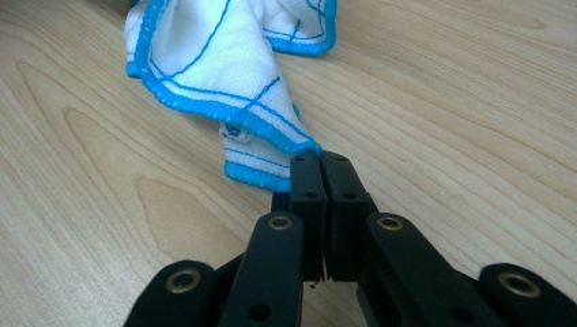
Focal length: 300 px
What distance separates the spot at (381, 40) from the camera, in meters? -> 0.172 meters
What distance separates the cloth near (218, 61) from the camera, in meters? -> 0.133 meters
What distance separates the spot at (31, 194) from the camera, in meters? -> 0.122 meters
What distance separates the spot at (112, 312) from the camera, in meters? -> 0.101 meters
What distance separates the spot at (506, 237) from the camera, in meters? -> 0.115 meters
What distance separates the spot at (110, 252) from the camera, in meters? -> 0.111 meters
